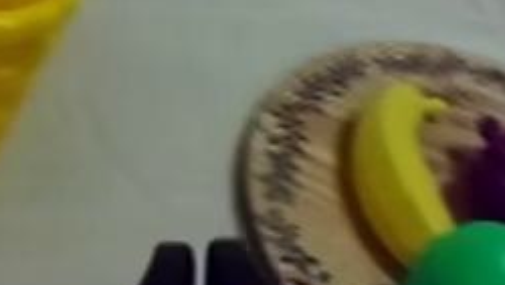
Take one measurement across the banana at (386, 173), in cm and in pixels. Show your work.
Real span ≈ 4.4 cm
Opposite edges: (350, 176), (431, 170)
Span in pixels = √((431 − 350)² + (176 − 170)²) = 81 px
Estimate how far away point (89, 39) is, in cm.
47.8
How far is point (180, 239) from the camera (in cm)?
37.3
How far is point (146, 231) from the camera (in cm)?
37.1
